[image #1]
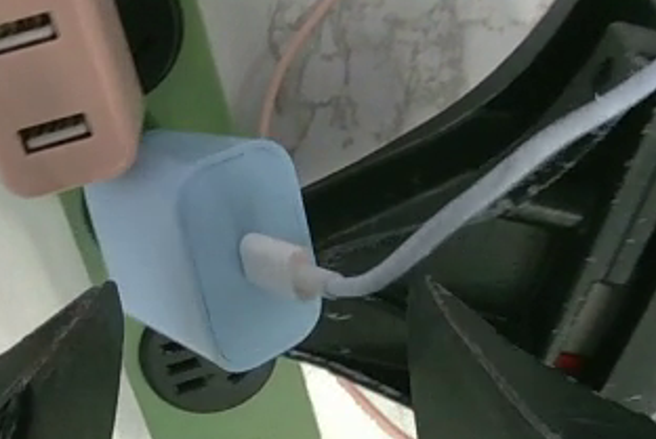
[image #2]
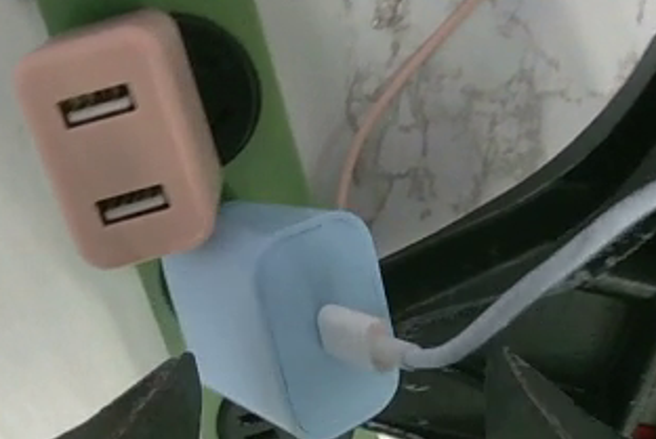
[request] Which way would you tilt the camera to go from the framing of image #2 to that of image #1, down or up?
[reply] Down.
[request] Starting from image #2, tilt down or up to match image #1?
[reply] Down.
